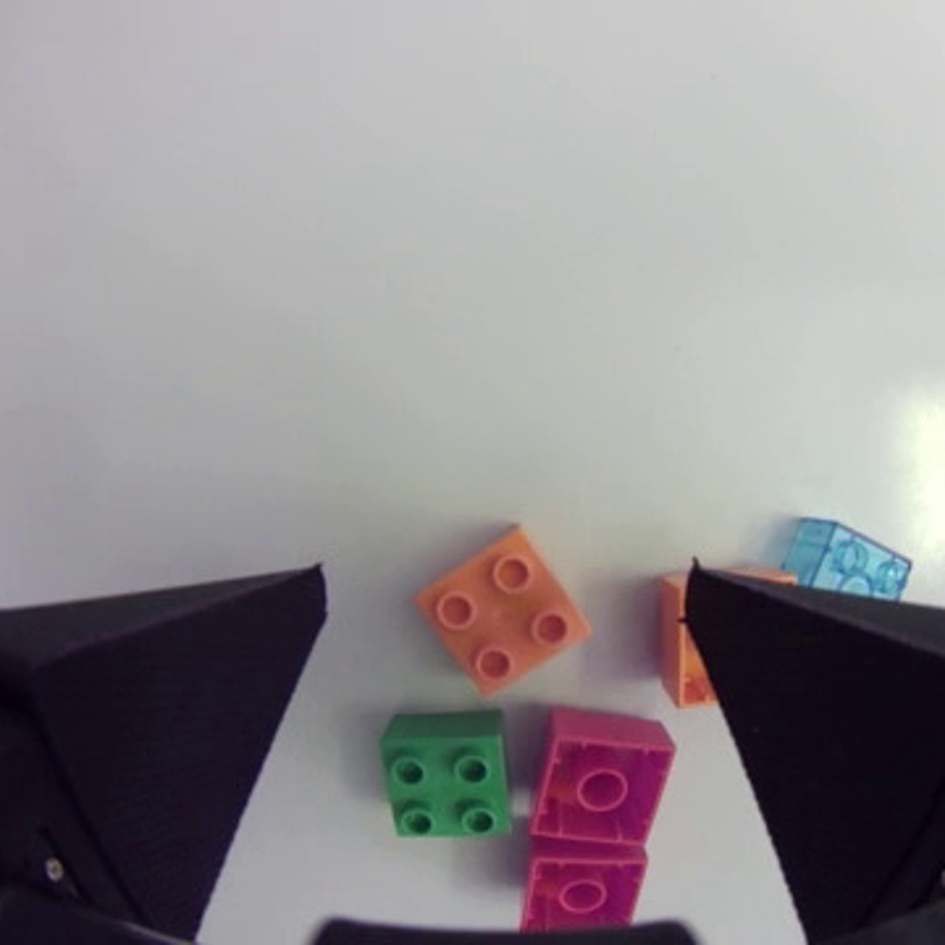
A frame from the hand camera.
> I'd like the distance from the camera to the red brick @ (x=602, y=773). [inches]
Estimated at 5.3in.
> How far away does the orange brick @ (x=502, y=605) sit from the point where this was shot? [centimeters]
It's roughly 13.9cm from the lens.
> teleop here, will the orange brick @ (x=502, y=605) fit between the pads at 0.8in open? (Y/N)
N
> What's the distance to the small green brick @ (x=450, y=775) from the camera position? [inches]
5.2in or so.
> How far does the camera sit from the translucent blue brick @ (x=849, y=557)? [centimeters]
Somewhere near 13.4cm.
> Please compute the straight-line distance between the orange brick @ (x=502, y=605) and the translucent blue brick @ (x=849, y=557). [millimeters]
My estimate is 91mm.
